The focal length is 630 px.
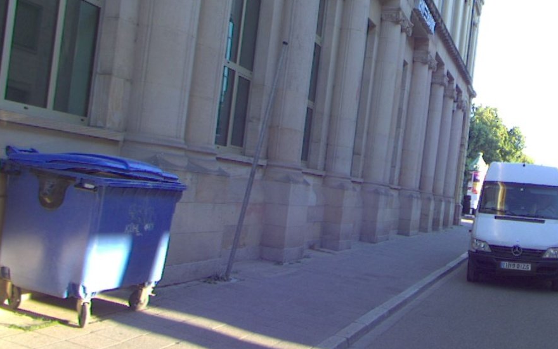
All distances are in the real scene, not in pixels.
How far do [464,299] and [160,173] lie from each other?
5603 mm

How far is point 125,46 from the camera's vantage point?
24.0 feet

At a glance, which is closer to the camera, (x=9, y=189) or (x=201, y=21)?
(x=9, y=189)

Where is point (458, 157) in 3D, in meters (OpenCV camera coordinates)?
(8.74, -0.82, 29.55)

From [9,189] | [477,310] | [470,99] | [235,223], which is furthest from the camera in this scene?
[470,99]

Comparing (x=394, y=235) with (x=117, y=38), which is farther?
(x=394, y=235)

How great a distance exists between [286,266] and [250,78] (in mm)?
3008

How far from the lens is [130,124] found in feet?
24.1

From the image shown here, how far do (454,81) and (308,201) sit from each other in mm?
17087

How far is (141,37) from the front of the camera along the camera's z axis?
289 inches

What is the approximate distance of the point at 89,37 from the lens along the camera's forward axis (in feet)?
23.8

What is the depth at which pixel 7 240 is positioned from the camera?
5.67 metres

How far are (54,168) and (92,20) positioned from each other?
8.01ft

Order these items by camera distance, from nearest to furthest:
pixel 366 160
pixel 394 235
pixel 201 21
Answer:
pixel 201 21 < pixel 366 160 < pixel 394 235

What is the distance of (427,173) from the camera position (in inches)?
927

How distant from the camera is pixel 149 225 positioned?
5861mm

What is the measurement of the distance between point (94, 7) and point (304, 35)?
14.0 feet

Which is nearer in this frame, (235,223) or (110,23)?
(110,23)

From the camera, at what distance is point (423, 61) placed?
66.5ft

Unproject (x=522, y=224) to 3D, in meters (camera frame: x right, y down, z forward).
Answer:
(4.64, 0.92, 11.35)

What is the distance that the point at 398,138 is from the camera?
19.9 metres

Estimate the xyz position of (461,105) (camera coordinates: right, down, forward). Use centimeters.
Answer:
(858, -315, 2859)

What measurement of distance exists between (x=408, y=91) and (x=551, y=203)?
8442 millimetres
